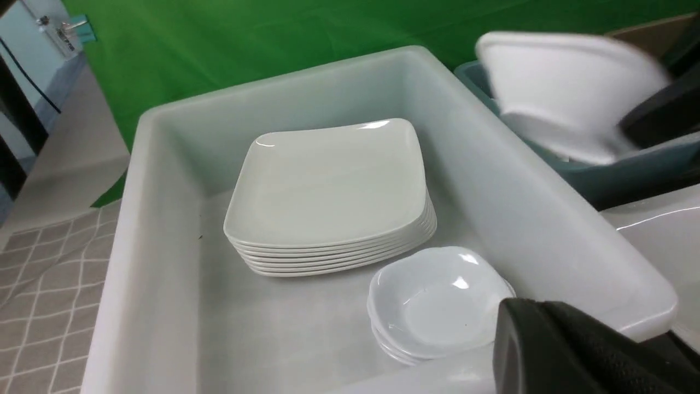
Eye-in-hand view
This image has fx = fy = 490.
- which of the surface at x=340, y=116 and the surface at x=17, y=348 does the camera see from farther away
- The surface at x=340, y=116.
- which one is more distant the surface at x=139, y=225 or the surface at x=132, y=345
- The surface at x=139, y=225.
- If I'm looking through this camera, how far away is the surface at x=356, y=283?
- 0.57m.
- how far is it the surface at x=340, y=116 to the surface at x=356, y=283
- 0.28m.
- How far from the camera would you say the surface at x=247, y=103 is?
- 0.69m.
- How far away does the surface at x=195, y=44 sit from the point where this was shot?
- 0.67m.
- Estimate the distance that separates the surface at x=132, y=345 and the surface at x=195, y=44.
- 0.44m.
